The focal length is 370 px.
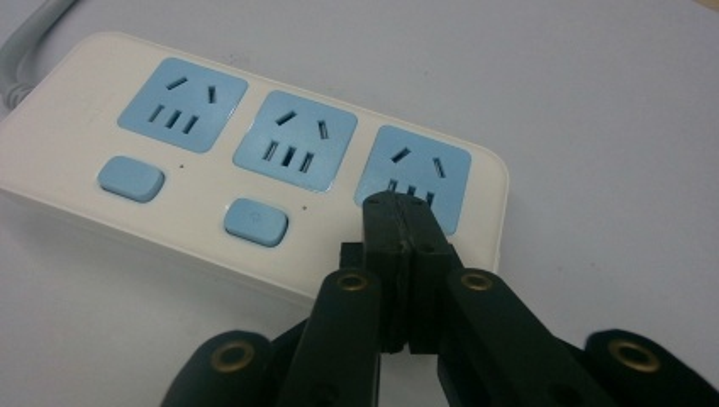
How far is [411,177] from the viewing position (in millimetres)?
123

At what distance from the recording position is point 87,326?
0.121 metres

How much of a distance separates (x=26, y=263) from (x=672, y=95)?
0.298 metres

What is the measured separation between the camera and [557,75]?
191 mm

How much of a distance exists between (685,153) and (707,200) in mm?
25

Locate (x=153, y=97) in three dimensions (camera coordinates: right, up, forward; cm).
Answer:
(-7.1, 3.7, 12.7)

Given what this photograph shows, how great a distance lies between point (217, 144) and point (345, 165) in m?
0.043

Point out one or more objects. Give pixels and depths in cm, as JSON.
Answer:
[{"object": "power strip", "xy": [212, 211], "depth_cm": 11.2}]

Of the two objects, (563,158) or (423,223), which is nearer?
(423,223)

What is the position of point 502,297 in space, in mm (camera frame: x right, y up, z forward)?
(26, -17, 66)

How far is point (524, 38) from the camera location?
0.202 meters

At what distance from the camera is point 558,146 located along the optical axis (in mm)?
171

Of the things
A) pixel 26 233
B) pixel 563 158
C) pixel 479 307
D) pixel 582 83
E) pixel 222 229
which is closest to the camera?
pixel 479 307

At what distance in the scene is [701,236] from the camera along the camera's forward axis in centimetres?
15.7

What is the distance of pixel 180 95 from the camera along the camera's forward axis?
12.9 centimetres

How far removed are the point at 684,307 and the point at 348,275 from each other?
149mm

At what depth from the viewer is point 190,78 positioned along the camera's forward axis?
0.435ft
